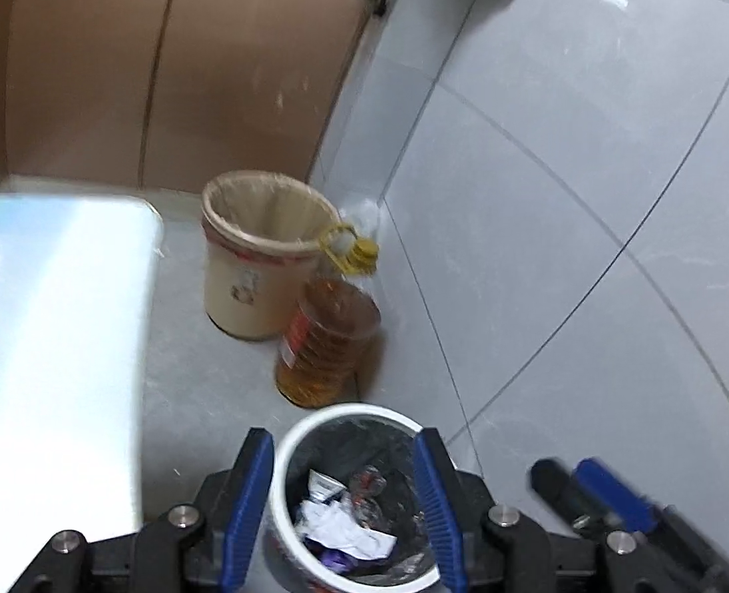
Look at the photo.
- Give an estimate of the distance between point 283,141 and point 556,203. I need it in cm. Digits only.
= 76.5
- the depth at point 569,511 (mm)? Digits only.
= 138
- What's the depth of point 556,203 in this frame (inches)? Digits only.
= 16.8
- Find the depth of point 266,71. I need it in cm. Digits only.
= 85.3
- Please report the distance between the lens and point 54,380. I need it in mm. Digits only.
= 191
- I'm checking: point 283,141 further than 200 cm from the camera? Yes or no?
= No
